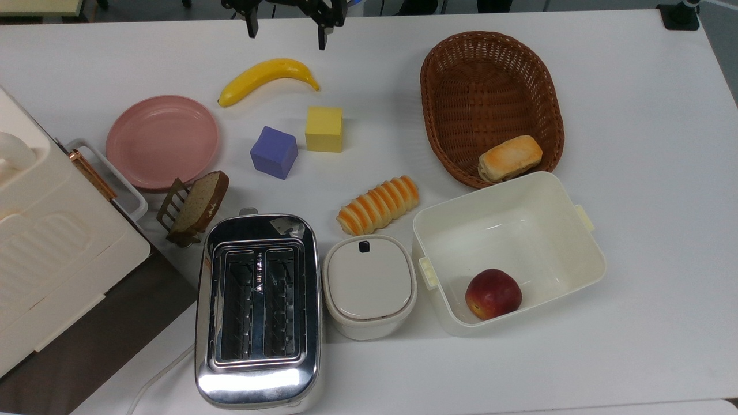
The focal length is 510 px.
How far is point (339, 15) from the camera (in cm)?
60.9
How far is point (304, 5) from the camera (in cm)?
59.8
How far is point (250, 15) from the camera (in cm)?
63.9
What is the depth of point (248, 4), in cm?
61.8
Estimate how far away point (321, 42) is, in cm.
65.2
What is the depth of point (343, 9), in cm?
62.5
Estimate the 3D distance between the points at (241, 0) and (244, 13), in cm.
1.6
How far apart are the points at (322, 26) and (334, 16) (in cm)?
2.3
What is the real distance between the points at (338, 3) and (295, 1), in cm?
5.0
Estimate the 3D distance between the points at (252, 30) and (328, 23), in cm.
10.4
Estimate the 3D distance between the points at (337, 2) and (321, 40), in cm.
6.7
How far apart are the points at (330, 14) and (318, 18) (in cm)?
1.7
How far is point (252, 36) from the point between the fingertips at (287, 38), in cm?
4.5
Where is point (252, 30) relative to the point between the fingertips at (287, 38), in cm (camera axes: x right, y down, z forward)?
-4.3, -0.5, -1.5
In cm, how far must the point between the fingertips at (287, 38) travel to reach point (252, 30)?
4.6
